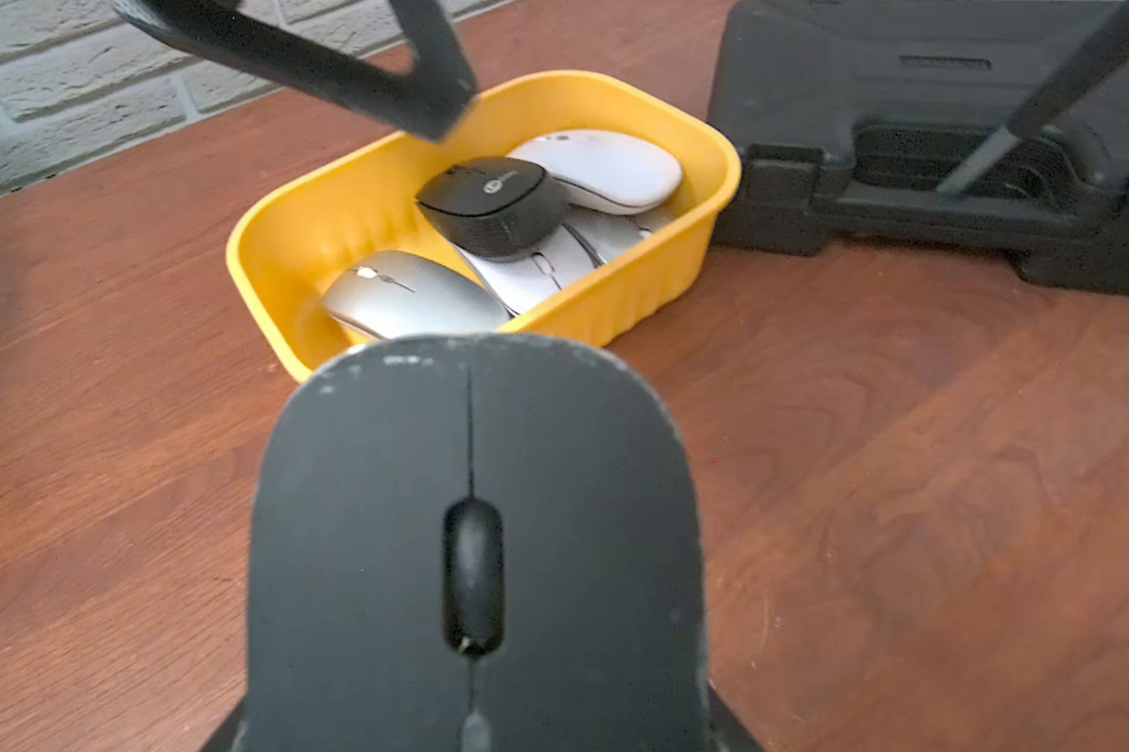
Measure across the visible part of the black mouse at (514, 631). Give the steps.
True span ≈ 5.1 cm
Endpoints: (248, 629), (704, 634)
Span in the image = √((704 − 248)² + (634 − 629)²) = 456 px
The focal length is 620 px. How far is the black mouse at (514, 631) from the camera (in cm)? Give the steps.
Distance from the camera = focal length × true span / span in the image = 620 × 5.1 / 456 = 6.9 cm
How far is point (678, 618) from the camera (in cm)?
6.9
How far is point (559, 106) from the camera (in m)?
0.381
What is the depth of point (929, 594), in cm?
23.1
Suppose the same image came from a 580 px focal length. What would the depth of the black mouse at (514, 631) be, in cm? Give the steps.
Distance from the camera = focal length × true span / span in the image = 580 × 5.1 / 456 = 6.5 cm
